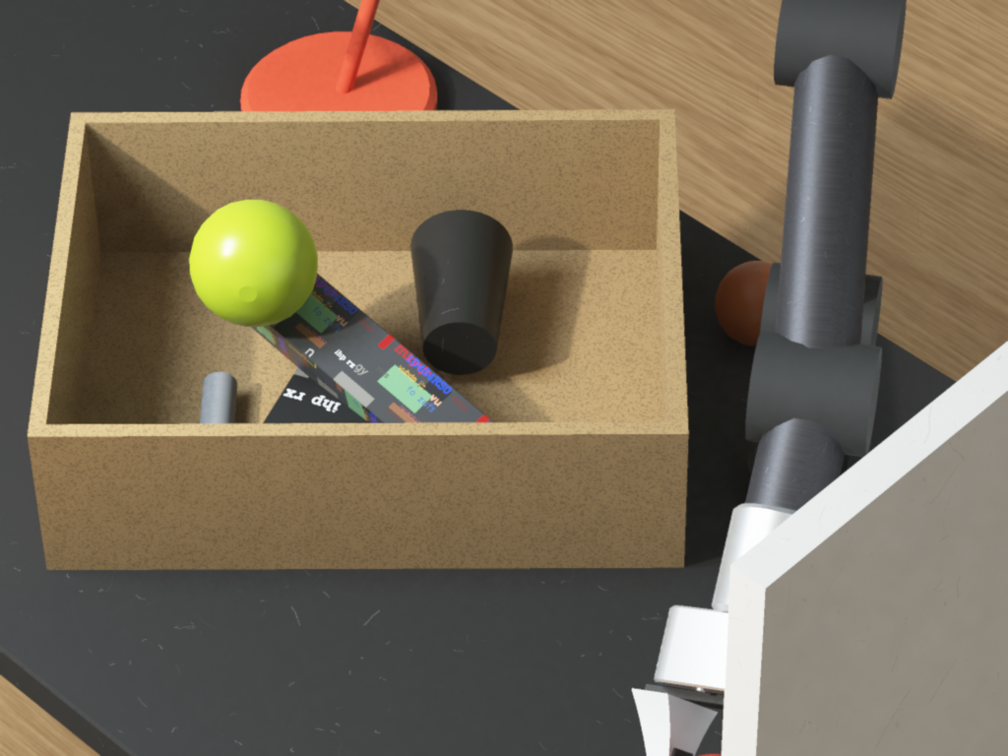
In this photo, does the cup located at (461, 287) lie less than 4 meters from the point the shot was taken from? Return a boolean.

true

For this image, determine the depth of the spot at pixel (844, 50). Answer in a sentence.

In camera coordinates, the spot at pixel (844, 50) has a depth of 2.06 meters.

Estimate how far from the lens the spot at pixel (579, 486) is. Answer in a sentence.

The estimated depth of the spot at pixel (579, 486) from the camera is 2.26 meters.

Estimate how far from the lens the spot at pixel (578, 316) is. Answer in a sentence.

The distance between the lens and the spot at pixel (578, 316) is 2.47 meters.

5.2 meters: is the spot at pixel (949, 214) farther than that from the camera? Return a boolean.

false

depth from camera for the spot at pixel (299, 537)
Answer in a sentence.

In this image, the depth of the spot at pixel (299, 537) is roughly 2.30 meters.

Of the spot at pixel (155, 283) and the spot at pixel (802, 156), which sits deeper in the scene? Answer in a sentence.

Between the spot at pixel (802, 156) and the spot at pixel (155, 283), the one that lies farther from the camera is the spot at pixel (155, 283).

